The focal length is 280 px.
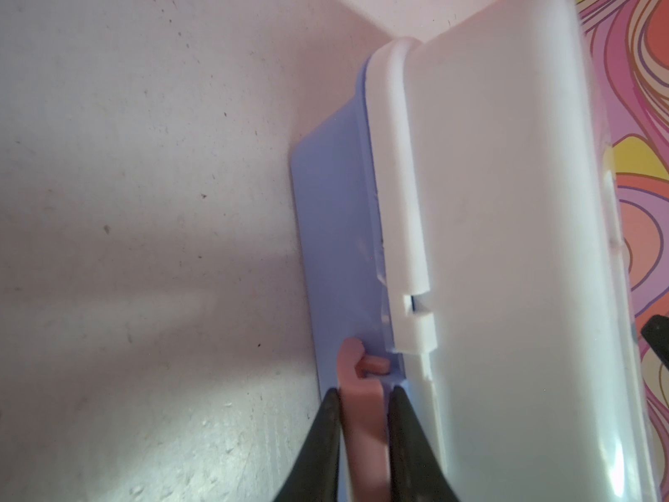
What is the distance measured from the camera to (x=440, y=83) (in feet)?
0.270

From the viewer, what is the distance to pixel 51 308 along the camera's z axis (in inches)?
4.01

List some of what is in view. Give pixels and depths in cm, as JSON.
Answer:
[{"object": "pink latch", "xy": [359, 438], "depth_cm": 8.4}]

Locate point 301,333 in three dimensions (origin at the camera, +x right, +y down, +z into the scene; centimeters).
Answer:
(-1.7, 4.2, 15.8)

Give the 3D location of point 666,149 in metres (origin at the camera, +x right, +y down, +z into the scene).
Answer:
(0.554, -0.158, 0.408)

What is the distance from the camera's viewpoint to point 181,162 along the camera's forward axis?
12.7cm

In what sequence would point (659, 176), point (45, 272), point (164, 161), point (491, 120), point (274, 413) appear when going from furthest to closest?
point (659, 176) → point (274, 413) → point (164, 161) → point (45, 272) → point (491, 120)

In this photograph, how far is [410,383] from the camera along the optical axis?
94mm

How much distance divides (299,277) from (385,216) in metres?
0.078

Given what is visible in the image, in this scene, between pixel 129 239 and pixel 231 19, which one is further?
pixel 231 19

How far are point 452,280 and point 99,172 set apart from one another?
130mm

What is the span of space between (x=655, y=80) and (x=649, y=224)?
8.94 inches

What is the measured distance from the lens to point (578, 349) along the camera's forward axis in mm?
70

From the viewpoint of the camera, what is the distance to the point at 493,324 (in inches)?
3.18

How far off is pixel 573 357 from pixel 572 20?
0.084 m

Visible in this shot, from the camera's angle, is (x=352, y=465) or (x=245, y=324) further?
(x=245, y=324)

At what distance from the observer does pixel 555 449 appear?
7.7cm

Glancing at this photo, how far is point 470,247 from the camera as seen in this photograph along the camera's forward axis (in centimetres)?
8.2
